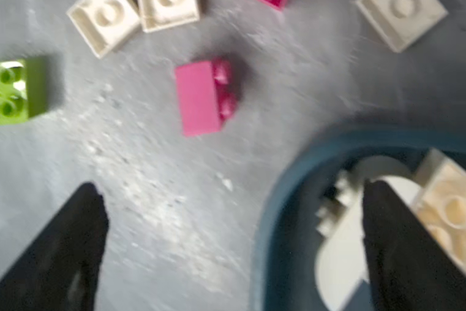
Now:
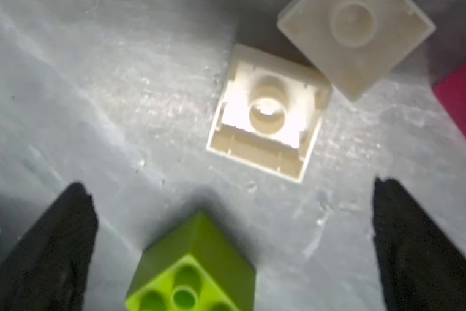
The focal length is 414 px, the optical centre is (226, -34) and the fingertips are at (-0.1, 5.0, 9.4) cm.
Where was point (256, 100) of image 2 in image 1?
[104, 7]
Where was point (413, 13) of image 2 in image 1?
[191, 7]
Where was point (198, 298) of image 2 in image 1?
[12, 83]
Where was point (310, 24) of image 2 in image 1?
out of view
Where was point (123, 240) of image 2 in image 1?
out of view
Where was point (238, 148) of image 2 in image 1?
[81, 24]
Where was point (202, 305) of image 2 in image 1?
[11, 89]
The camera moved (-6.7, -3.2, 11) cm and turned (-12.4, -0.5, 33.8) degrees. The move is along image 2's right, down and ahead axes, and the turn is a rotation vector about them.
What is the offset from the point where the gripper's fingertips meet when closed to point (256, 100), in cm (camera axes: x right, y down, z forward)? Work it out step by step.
Same point in image 1: (104, 7)
Lens distortion: small
Corrected for the turn = (104, 7) rotated by (12.4, 0.5, -33.8) degrees = (127, -19)
Shift in x = 127 − 256 = -129 px
Pixels from centre = 127 − 226 = -99 px
Depth = (focal length × move right − pixels from centre × move ahead) / shift = (414 × (-6.7) − (-99) × 11) / (-129) = (-2773.8 − (-1089)) / (-129) = -1684.8 / (-129) = 13.1 cm
Right of the camera ≈ 0.9 cm
Down from the camera ≈ 3.9 cm
Offset = (right, down, depth) − fingertips = (0.9, 3.9, 13.1) − (-0.1, 5.0, 9.4) = (1.0, -1.1, 3.7) cm
If I closed now, would that point be between the fingertips? no
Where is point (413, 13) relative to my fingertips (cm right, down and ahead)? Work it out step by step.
Same point in image 1: (191, 7)
Lens distortion: small
Corrected for the turn = (191, 7) rotated by (12.4, 0.5, -33.8) degrees = (197, -66)
Shift in x = 197 − 413 = -216 px
Pixels from centre = 197 − 226 = -29 px
Depth = (focal length × move right − pixels from centre × move ahead) / shift = (414 × (-6.7) − (-29) × 11) / (-216) = (-2773.8 − (-319)) / (-216) = -2454.8 / (-216) = 11.4 cm
Right of the camera = (x − centre x) × depth / focal length = (413 − 226) × 11.4 / 414 = 5.1 cm
Down from the camera = (y − centre y) × depth / focal length = (13 − (-34)) × 11.4 / 414 = 1.3 cm
Offset = (right, down, depth) − fingertips = (5.1, 1.3, 11.4) − (-0.1, 5.0, 9.4) = (5.2, -3.7, 2.0) cm
If I closed now, would that point be between the fingertips? no
